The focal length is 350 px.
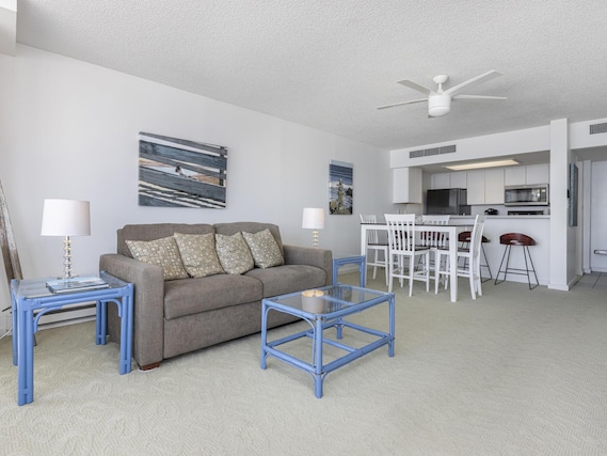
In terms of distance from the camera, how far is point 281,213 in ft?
16.3

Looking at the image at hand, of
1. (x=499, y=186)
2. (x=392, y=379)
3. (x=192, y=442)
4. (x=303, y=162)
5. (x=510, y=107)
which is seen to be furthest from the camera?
(x=499, y=186)

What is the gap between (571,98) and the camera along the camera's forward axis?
161 inches

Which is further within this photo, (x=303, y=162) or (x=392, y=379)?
(x=303, y=162)

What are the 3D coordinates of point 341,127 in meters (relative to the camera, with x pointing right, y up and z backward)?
(0.59, 1.55, -5.41)

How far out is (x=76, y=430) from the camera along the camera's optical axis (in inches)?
60.6

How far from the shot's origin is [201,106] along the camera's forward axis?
402 cm

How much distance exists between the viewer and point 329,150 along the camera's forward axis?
575 cm

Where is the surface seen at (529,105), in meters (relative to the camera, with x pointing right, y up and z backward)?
(2.78, 1.51, -4.34)

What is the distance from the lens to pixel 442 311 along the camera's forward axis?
369cm

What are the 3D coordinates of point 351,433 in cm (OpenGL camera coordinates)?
(21, -92, -157)

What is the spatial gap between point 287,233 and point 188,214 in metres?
1.60

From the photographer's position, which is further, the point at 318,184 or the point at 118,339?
the point at 318,184

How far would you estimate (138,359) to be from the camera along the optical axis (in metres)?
2.16

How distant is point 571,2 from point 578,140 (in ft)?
11.7

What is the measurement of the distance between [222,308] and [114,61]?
2483 mm

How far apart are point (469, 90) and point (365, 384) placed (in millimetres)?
3381

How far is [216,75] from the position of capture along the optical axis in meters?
3.48

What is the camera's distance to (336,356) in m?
2.43

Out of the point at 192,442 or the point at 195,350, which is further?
the point at 195,350

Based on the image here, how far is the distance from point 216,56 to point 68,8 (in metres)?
1.10

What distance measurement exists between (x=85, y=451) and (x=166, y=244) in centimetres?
166

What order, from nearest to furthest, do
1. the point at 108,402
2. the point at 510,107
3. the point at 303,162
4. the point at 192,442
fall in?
1. the point at 192,442
2. the point at 108,402
3. the point at 510,107
4. the point at 303,162
